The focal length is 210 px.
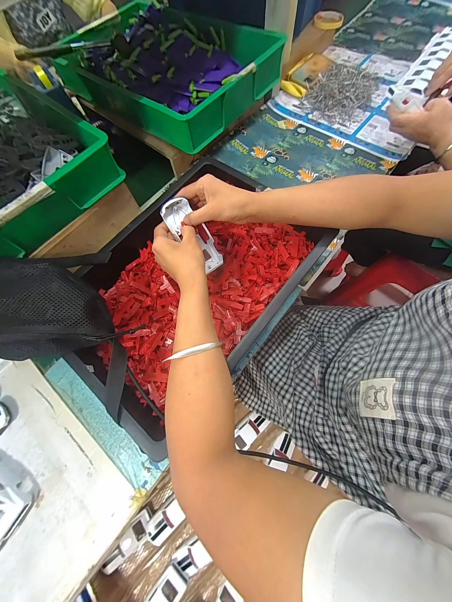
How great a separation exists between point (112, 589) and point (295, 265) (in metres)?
0.786

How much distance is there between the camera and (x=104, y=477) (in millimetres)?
329

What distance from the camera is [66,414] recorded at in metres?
0.363

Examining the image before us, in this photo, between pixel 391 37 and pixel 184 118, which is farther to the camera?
pixel 391 37

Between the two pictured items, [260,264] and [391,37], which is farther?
[391,37]

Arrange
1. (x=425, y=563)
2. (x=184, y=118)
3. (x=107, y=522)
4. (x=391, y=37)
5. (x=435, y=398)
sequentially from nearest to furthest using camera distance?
(x=425, y=563) < (x=435, y=398) < (x=107, y=522) < (x=184, y=118) < (x=391, y=37)

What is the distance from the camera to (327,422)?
0.387 metres

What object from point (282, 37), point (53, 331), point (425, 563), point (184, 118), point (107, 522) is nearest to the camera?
point (425, 563)

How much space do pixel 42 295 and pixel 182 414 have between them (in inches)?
9.79

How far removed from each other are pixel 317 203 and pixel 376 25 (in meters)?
1.011

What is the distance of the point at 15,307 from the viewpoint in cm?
27.8

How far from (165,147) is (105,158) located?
0.599ft

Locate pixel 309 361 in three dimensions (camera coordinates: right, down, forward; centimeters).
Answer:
(17.8, 12.8, 43.9)

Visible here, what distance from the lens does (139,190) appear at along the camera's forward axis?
29.98 inches

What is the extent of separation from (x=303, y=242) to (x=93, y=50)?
28.88 inches

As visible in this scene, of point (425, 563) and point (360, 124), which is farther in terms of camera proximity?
point (360, 124)

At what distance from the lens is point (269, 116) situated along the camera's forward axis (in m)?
0.598

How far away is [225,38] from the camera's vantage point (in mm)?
540

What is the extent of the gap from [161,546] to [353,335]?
2.087 ft

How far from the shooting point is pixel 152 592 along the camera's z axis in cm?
43.9

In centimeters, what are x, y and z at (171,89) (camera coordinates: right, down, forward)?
(-13.2, -51.7, 50.4)

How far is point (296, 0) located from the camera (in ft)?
1.727

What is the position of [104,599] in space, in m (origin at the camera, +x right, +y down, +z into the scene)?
(-0.254, 0.623, 0.431)
